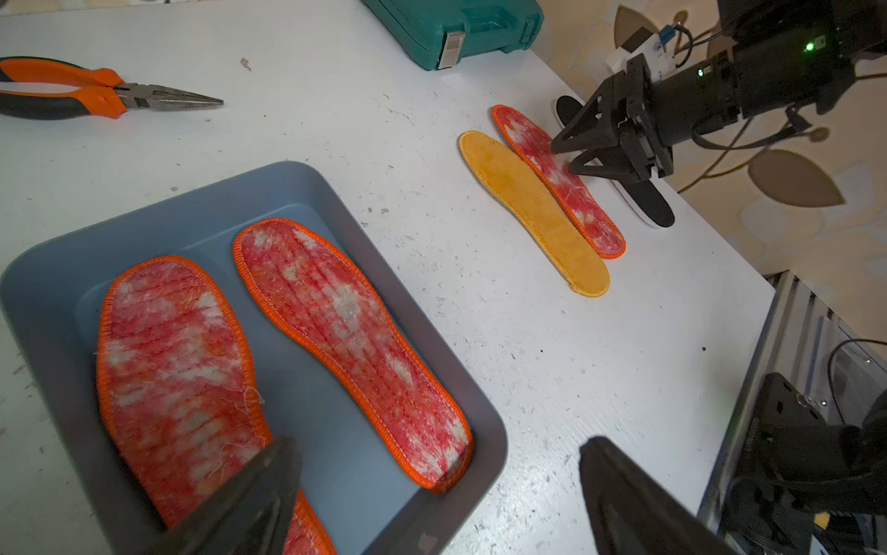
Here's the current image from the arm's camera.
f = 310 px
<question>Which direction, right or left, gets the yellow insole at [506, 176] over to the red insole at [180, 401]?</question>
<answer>left</answer>
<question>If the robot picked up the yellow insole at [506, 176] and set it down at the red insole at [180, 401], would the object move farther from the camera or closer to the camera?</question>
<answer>closer</answer>
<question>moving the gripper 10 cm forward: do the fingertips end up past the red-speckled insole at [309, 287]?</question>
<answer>no</answer>
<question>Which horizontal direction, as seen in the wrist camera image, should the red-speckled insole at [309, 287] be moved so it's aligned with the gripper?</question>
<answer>right</answer>
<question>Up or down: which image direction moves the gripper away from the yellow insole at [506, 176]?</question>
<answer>down</answer>
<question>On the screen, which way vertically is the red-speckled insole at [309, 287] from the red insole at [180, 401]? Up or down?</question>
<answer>up</answer>
